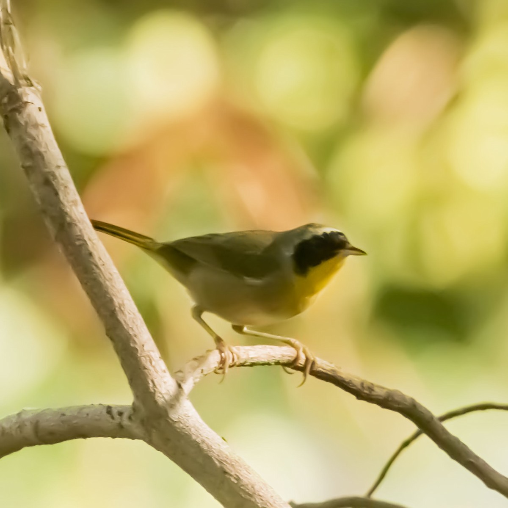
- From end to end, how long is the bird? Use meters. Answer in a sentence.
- The longest visible dimension of the bird is 0.118 meters.
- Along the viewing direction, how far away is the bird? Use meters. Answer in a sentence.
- The distance from the camera to the bird is 0.345 meters.
